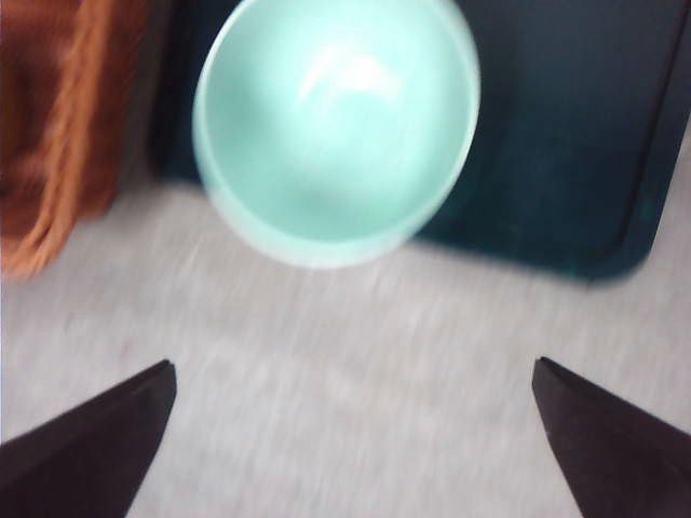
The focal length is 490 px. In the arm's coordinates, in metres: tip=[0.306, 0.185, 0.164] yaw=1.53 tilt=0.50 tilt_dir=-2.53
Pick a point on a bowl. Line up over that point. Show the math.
Bowl: at (337, 123)
Going straight down, the gripper lands at: (435, 321)
Error right in the image ≈ -0.050 m
Error up in the image ≈ 0.102 m
Image right, in the arm's axes = (cos(yaw), sin(yaw)) = (cos(1.53), sin(1.53)) = (0.041, 0.999)
Image up, in the arm's axes = (-sin(yaw), cos(yaw)) = (-0.999, 0.041)
Move = error right · image right + error up · image up = -0.050 · (0.041, 0.999) + 0.102 · (-0.999, 0.041) = (-0.104, -0.046) m
Target = tip + move = (0.306, 0.185) + (-0.104, -0.046) = (0.202, 0.139) m
Distance to move = √((-0.104)² + (-0.046)²) = 0.114 m
Lined up already (within 0.02 m)? 0.114 ≥ 0.02, so no
